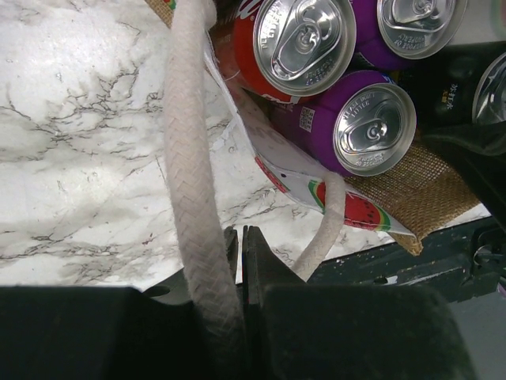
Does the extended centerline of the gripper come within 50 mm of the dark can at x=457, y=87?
No.
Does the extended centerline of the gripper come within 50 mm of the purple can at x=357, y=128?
No.
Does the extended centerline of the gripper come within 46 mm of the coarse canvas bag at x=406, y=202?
No.
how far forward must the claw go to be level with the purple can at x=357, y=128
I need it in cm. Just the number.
5.7
